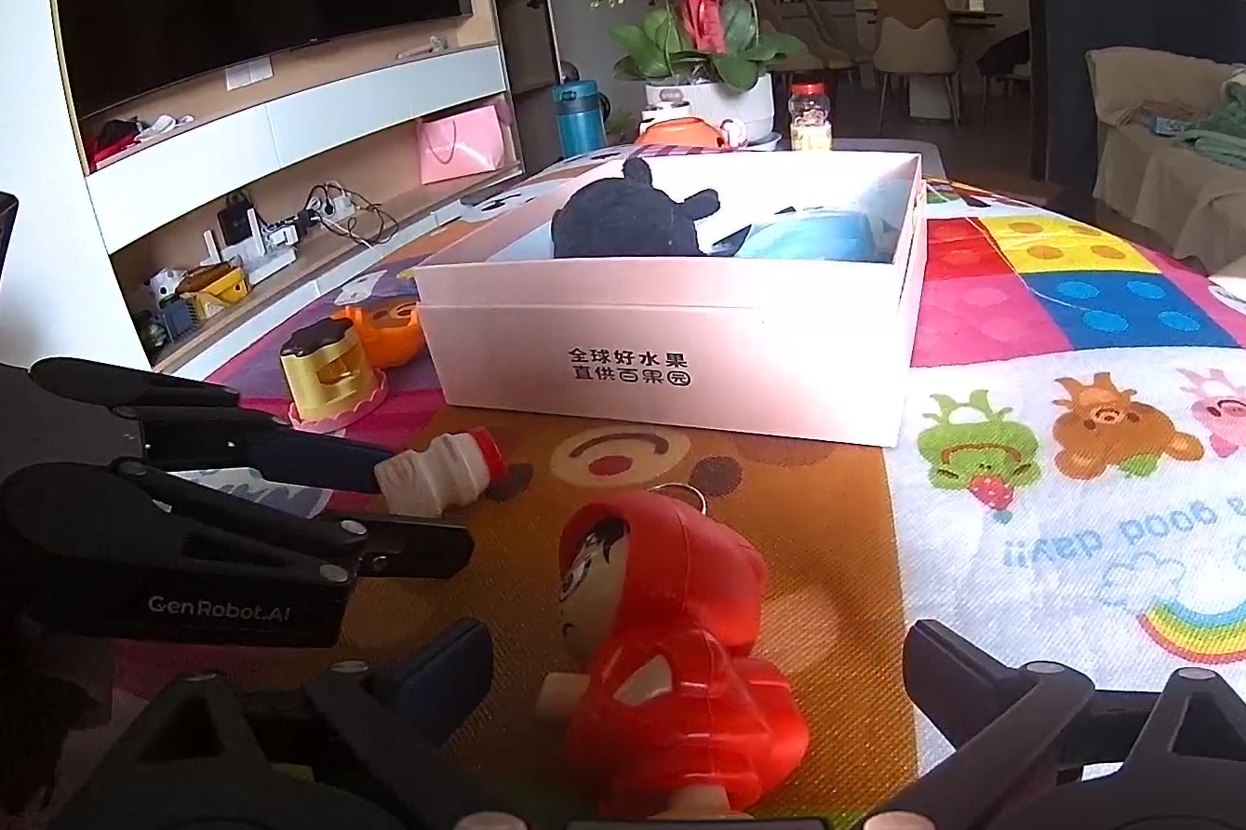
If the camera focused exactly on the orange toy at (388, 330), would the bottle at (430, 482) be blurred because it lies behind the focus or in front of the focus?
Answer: in front of the focus
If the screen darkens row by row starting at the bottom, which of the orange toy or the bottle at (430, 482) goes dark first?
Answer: the bottle
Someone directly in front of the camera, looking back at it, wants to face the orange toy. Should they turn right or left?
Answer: right
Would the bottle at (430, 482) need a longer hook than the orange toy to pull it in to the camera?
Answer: no
